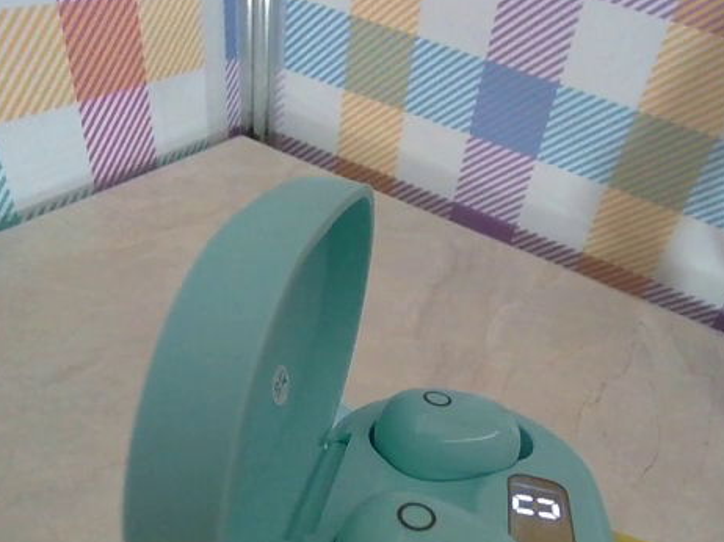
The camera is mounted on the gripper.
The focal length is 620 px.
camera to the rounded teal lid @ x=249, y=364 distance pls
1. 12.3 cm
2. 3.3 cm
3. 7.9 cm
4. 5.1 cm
4. 5.1 cm
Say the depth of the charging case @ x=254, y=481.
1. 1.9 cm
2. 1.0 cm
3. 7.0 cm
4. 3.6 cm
3. 7.0 cm
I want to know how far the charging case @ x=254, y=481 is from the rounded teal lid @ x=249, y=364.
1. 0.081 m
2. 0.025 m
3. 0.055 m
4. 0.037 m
2. 0.025 m
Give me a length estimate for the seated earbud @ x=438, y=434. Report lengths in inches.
0.8 in.
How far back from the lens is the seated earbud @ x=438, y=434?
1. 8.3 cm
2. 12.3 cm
1. 8.3 cm
